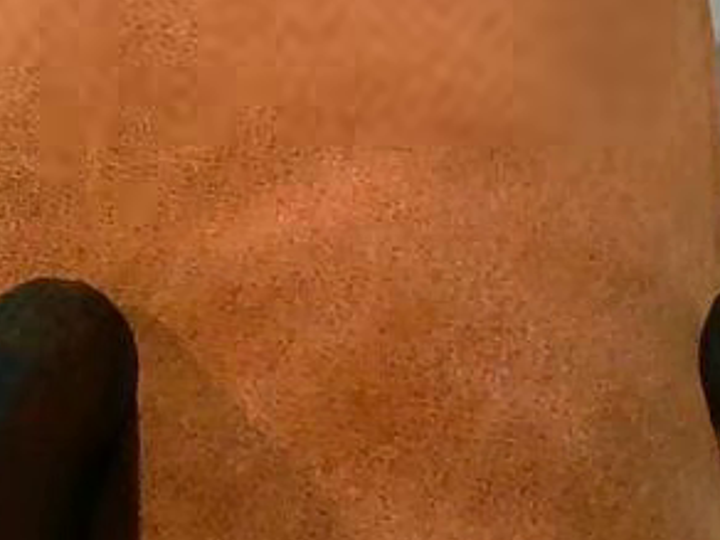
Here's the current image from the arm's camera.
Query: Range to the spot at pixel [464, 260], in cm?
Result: 10 centimetres
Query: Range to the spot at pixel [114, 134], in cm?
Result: 12 centimetres
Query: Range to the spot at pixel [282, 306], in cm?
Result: 10 centimetres
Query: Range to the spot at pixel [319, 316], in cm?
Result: 10 centimetres
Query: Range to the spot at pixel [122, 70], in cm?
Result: 12 centimetres
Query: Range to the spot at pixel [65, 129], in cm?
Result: 12 centimetres
